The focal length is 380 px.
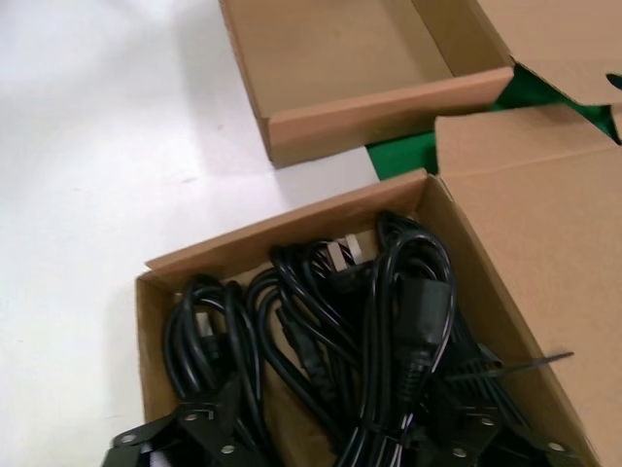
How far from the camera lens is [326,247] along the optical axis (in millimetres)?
240

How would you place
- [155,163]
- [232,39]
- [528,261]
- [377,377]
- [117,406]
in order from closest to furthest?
[377,377] < [528,261] < [117,406] < [232,39] < [155,163]

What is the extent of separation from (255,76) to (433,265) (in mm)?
229

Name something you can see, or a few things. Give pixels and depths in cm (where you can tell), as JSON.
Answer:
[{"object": "cables", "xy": [389, 321]}, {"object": "empty box", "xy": [389, 101], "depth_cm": 25.1}]

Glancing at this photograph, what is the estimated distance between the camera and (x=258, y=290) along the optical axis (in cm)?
25.0

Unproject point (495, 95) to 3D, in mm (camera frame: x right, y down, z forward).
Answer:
(135, -104, 281)

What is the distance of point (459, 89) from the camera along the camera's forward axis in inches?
10.27

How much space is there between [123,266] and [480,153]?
0.261 m

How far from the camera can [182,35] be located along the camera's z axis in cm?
36.2

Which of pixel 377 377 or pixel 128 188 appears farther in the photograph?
pixel 128 188

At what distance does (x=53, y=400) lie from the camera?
24.3 cm

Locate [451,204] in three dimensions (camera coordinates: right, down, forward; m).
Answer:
(0.081, -0.018, 0.224)

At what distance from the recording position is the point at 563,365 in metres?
0.190

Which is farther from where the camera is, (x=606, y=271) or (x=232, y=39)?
(x=232, y=39)

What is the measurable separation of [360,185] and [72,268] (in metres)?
0.222

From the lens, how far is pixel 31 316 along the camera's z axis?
0.265 m

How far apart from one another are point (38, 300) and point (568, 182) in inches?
14.83

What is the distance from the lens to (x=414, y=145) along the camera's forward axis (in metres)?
0.303
